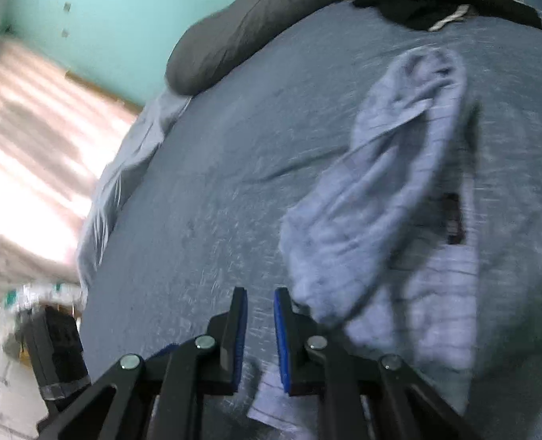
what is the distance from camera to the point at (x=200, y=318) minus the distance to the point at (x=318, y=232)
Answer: Depth difference is 6.2 cm.
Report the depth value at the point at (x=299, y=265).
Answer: Roughly 18.3 cm from the viewpoint.
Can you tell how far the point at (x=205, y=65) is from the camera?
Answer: That's 75.7 cm.
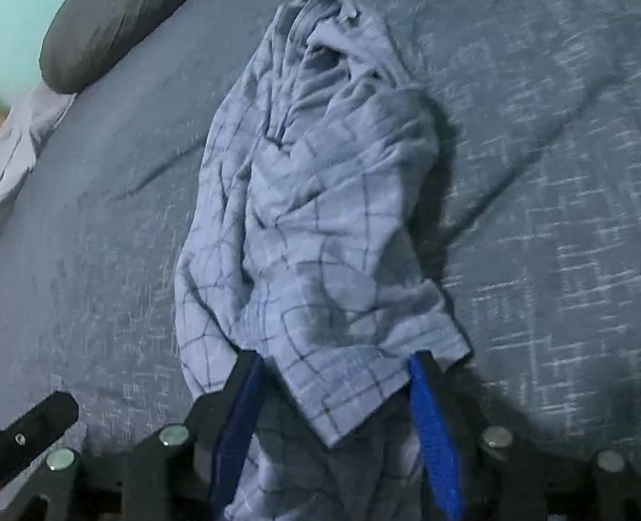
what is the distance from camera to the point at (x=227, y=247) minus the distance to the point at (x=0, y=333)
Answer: Depth difference is -29.7 cm.
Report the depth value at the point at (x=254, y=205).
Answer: Roughly 18.1 cm from the viewpoint.
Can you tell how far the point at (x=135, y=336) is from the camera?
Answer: That's 24.4 cm.
